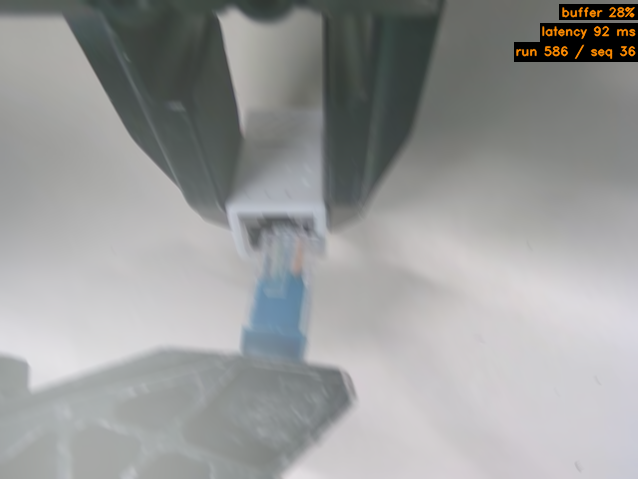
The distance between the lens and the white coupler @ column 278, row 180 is 82 mm.
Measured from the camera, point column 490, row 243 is 105 mm away.
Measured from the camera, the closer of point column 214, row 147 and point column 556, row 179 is point column 214, row 147.
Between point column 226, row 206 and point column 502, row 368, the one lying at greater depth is point column 502, row 368.
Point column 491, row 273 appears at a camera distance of 110 mm.
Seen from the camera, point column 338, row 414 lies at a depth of 61 mm.
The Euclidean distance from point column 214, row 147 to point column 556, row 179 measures 80 mm.
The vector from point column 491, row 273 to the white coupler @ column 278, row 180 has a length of 67 mm.
